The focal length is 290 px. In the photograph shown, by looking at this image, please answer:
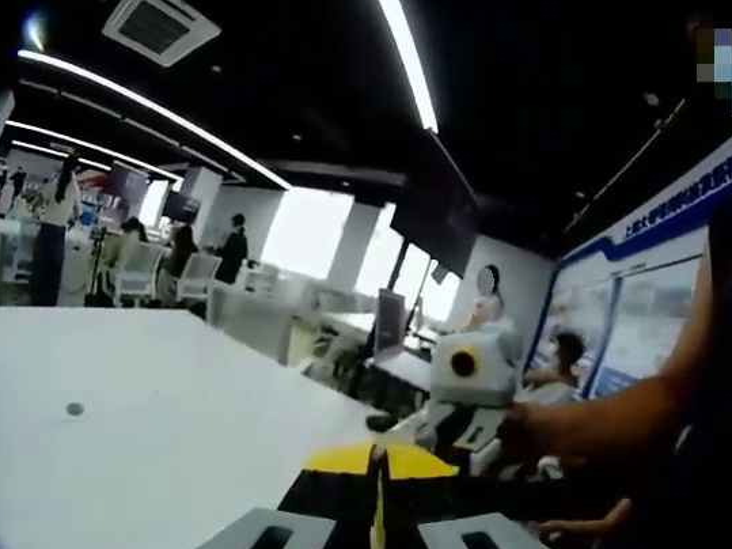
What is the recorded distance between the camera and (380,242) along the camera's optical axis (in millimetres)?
4956

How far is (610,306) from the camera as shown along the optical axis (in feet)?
6.002

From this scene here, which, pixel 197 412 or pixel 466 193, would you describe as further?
pixel 466 193

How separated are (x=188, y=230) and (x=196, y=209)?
62.3 centimetres

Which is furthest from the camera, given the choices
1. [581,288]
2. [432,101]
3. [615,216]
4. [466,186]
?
[581,288]

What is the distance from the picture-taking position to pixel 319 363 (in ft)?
7.268

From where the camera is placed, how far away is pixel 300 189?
5.479 metres

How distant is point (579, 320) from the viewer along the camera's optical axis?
7.937 feet

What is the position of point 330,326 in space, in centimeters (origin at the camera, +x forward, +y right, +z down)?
(239.4, -30.0, 43.9)

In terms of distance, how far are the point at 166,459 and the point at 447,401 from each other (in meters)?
0.425

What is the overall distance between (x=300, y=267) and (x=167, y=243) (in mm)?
2630

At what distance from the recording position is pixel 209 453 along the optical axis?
14.21 inches

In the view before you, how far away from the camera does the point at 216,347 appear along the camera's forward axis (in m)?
0.841

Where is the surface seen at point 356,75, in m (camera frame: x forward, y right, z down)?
(2.314, -0.118, -1.955)

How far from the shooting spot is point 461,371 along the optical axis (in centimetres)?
23.2

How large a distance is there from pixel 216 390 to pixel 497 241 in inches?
179.64

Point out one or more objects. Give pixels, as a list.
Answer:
- table (136, 458)
- forearm (610, 417)

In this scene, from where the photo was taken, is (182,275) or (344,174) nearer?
(182,275)
